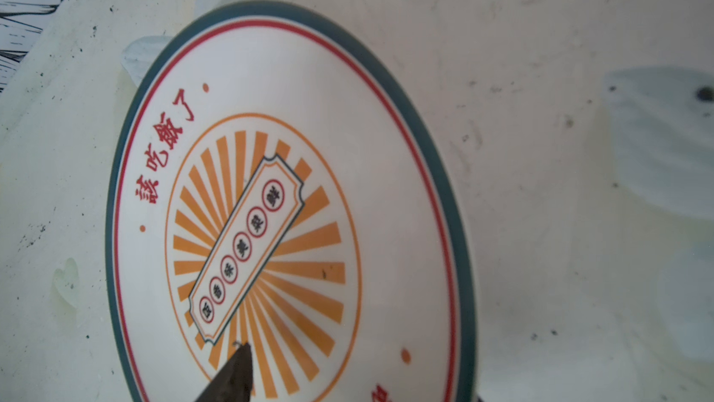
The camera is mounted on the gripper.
### If the gripper were to line up with the plate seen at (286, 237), would it shift left or right?
Left

### Along the approach vector, what's the offset from the TCP to the plate? I need it in m.
0.029 metres

